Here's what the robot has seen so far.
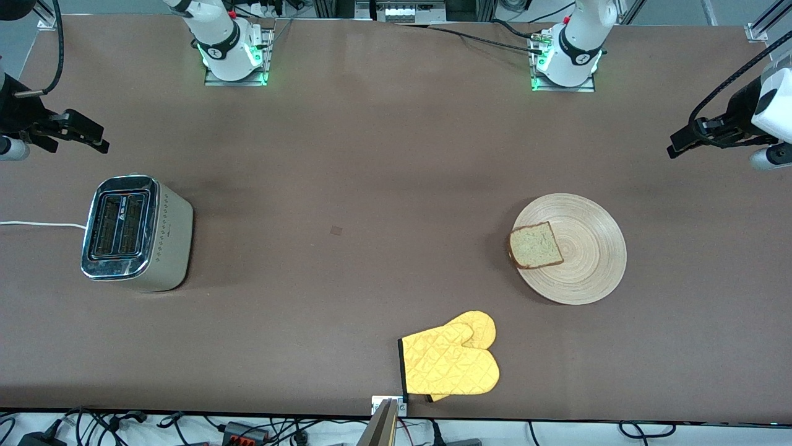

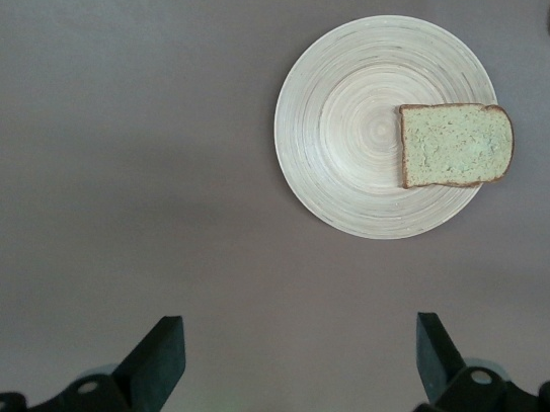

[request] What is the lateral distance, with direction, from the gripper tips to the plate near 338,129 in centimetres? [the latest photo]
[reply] Right: 2.6 cm
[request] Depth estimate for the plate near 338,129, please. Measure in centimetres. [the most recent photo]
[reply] 55.7 cm
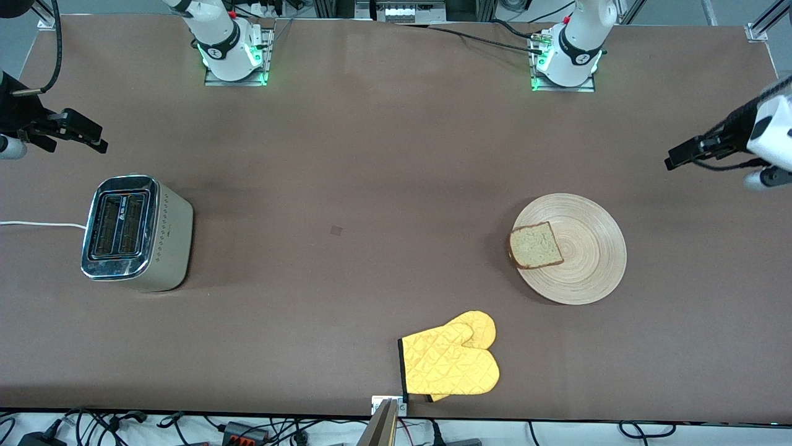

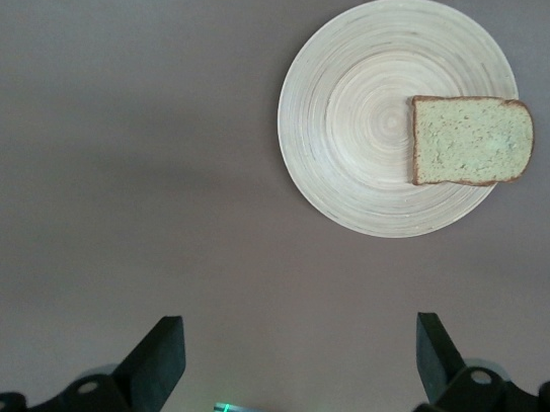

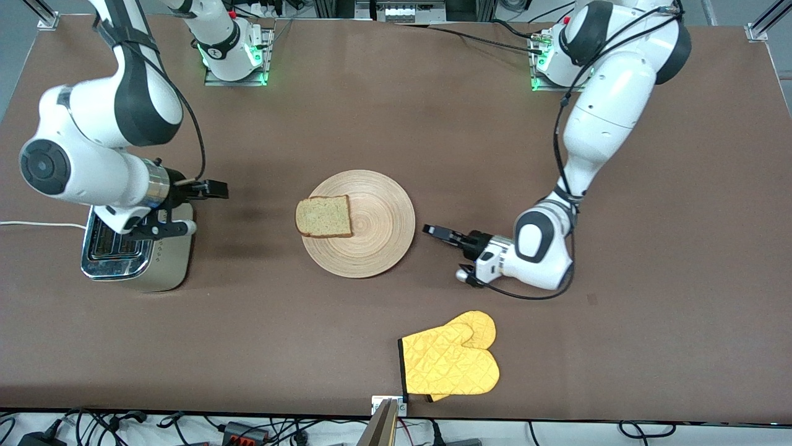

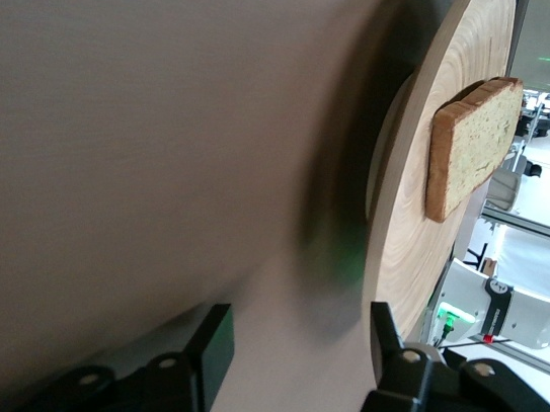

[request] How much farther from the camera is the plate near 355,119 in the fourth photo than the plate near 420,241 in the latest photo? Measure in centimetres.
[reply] 20.9 cm
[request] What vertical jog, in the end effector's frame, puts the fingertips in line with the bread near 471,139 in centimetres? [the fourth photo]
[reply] Up: 7.6 cm
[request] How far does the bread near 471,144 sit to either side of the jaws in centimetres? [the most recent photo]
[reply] Right: 10.8 cm
